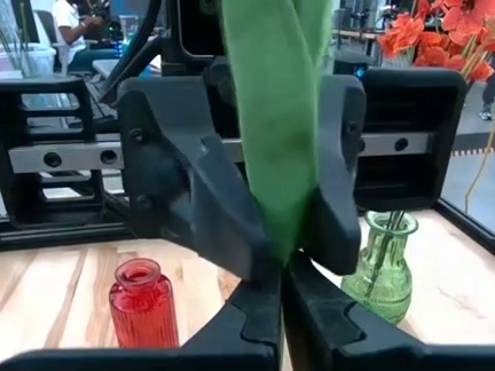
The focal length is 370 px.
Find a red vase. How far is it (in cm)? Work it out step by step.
Pixel: (141, 291)
Edge pixels: (111, 308), (174, 300)
Apparent span = sqrt((174 - 111)^2 + (308 - 300)^2) = 64 px
Physical span: about 4.9 cm
Depth = focal length * physical span / apparent span = 370 * 4.9 / 64 = 28.3 cm
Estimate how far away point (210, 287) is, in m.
0.471
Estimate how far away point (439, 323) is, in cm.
41.7
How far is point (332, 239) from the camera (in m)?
0.104
